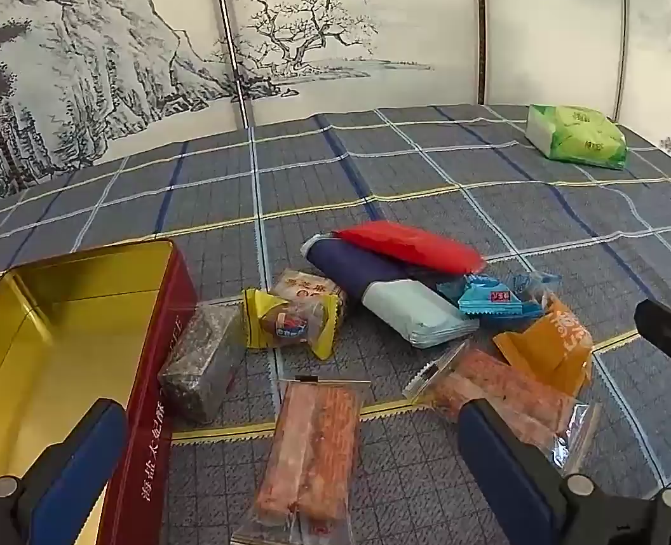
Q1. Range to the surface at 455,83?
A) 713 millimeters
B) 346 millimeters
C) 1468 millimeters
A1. A

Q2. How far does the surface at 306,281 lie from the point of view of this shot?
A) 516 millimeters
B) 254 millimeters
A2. B

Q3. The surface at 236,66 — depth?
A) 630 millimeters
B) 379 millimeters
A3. A

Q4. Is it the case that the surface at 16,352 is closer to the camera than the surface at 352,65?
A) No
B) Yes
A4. B

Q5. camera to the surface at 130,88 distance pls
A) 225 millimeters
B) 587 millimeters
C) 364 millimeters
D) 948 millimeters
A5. B

